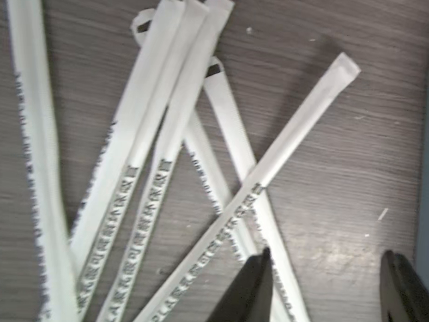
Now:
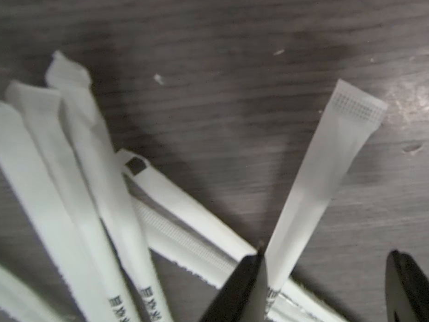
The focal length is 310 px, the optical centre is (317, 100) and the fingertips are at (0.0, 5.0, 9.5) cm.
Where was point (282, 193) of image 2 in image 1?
[279, 125]
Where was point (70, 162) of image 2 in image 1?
[184, 51]
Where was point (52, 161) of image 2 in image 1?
[176, 46]
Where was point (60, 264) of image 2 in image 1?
[114, 130]
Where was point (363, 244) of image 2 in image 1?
[316, 185]
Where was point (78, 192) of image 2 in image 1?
[171, 77]
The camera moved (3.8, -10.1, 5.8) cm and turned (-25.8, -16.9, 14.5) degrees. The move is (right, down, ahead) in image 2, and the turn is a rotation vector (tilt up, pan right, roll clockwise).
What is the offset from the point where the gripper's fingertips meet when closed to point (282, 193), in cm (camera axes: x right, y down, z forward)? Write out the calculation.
Same point in image 1: (279, 125)
Lens distortion: small
Corrected for the turn = (279, 125) rotated by (25.8, 16.9, -14.5) degrees = (361, -23)
Shift in y = -23 − 193 = -216 px
Pixels from centre = -23 − 100 = -123 px
Depth = (focal length × move down − pixels from centre × move ahead) ÷ shift = (310 × (-10.1) − (-123) × 5.8) ÷ (-216) = (-3131 − (-713.4)) ÷ (-216) = -2417.6 ÷ (-216) = 11.2 cm
Right of the camera ≈ -1.3 cm
Down from the camera ≈ 3.1 cm
Offset = (right, down, depth) − fingertips = (-1.3, 3.1, 11.2) − (0.0, 5.0, 9.5) = (-1.3, -1.9, 1.7) cm
Between the fingers? no
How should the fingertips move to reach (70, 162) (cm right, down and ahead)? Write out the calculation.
Same point in image 1: (184, 51)
Lens distortion: small
Corrected for the turn = (184, 51) rotated by (25.8, 16.9, -14.5) degrees = (244, -72)
Shift in y = -72 − 162 = -234 px
Pixels from centre = -72 − 100 = -172 px
Depth = (focal length × move down − pixels from centre × move ahead) ÷ shift = (310 × (-10.1) − (-172) × 5.8) ÷ (-234) = (-3131 − (-997.6)) ÷ (-234) = -2133.4 ÷ (-234) = 9.1 cm
Right of the camera = (x − centre x) × depth ÷ focal length = (70 − 317) × 9.1 ÷ 310 = -7.3 cm
Down from the camera = (y − centre y) × depth ÷ focal length = (162 − 100) × 9.1 ÷ 310 = 1.8 cm
Offset = (right, down, depth) − fingertips = (-7.3, 1.8, 9.1) − (0.0, 5.0, 9.5) = (-7.3, -3.2, -0.4) cm
Between the fingers? no
